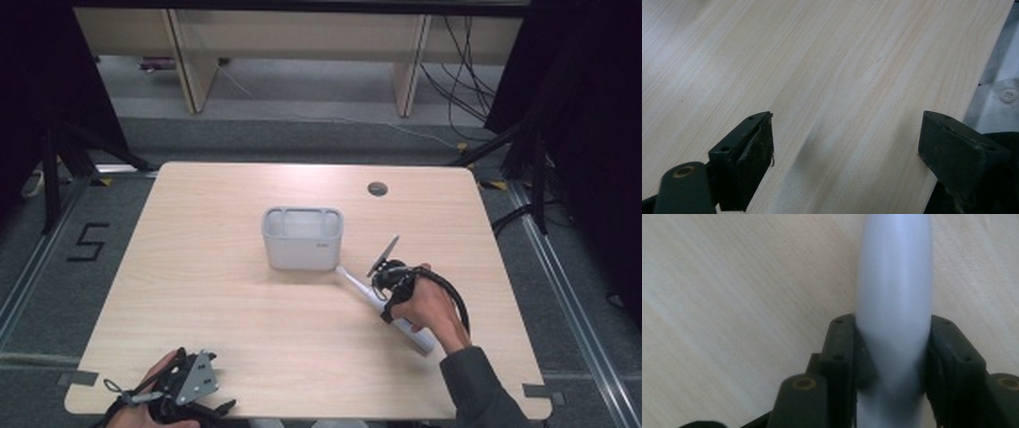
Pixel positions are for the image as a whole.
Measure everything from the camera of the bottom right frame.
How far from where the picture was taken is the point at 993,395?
2.32 inches

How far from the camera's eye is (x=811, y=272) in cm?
12.2

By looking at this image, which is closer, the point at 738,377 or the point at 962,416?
the point at 962,416

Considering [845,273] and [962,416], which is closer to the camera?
[962,416]

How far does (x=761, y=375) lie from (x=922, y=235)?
0.09 meters

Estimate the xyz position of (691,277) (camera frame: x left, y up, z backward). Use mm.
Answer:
(59, 19, -129)

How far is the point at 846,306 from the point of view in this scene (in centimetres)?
12.2

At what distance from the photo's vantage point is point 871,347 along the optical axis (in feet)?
0.27

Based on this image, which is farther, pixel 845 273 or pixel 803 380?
pixel 845 273

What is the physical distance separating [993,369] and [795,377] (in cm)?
9.4

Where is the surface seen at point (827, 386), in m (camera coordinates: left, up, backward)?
(0.001, -0.015, -0.067)

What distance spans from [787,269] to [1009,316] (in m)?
0.10

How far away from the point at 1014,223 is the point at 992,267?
0.02 m

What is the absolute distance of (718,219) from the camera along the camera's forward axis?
123 mm

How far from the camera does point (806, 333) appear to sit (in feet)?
0.41

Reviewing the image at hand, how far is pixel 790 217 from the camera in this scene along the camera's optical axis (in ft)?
0.39

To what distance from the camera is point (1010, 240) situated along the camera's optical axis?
4.28 inches
